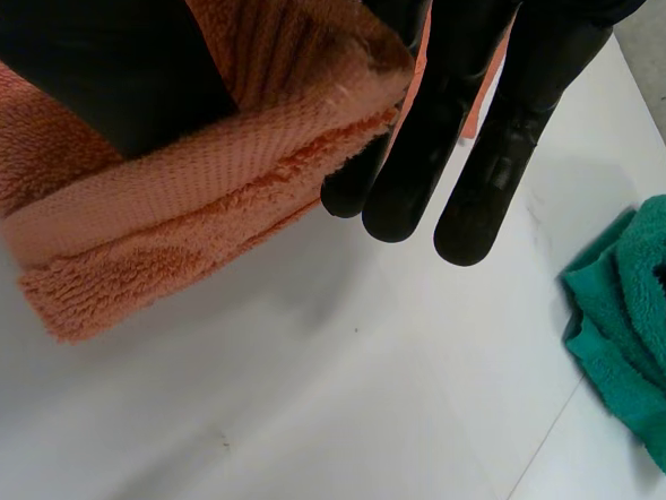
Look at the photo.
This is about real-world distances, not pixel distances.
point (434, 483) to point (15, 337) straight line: 0.18 m
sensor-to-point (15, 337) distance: 0.13 m
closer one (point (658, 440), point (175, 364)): Point (175, 364)
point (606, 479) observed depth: 0.29 m
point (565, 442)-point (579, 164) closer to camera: Point (565, 442)
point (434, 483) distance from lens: 0.21 m
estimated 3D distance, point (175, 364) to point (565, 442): 0.24 m
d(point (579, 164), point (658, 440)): 0.22 m
